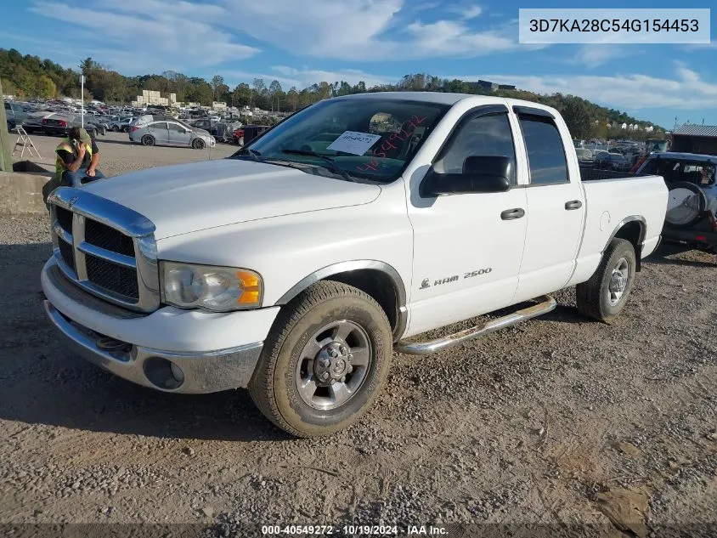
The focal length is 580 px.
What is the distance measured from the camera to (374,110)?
163 inches

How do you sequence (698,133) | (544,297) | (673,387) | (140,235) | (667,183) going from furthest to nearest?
(698,133)
(667,183)
(544,297)
(673,387)
(140,235)

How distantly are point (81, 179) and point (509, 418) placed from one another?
4768mm

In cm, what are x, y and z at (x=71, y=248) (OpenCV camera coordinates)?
(-166, -12, 335)

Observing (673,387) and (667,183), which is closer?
(673,387)

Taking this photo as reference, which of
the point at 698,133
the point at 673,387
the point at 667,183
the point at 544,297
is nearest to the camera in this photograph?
the point at 673,387

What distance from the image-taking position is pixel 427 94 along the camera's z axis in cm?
431

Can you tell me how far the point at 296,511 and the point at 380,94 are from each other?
3090mm

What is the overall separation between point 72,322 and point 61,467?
30.8 inches

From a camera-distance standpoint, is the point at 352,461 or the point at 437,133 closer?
the point at 352,461

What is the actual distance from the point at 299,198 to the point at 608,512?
7.34 ft

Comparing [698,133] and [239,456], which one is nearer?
[239,456]

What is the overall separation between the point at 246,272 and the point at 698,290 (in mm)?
6824

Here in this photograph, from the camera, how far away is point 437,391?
4019 millimetres

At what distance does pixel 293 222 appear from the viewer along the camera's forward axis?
2994 millimetres

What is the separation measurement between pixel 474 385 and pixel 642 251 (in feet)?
9.77

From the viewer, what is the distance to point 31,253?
22.0ft

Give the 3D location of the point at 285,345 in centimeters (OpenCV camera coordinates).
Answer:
(-37, 39, 293)

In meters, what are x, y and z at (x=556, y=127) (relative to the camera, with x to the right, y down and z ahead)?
(1.65, -1.19, 4.83)

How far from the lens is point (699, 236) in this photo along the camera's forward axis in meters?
8.78

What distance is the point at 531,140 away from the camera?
446 cm

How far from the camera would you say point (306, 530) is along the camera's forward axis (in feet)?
8.44

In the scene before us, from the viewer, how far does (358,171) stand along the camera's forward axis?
3.65 metres
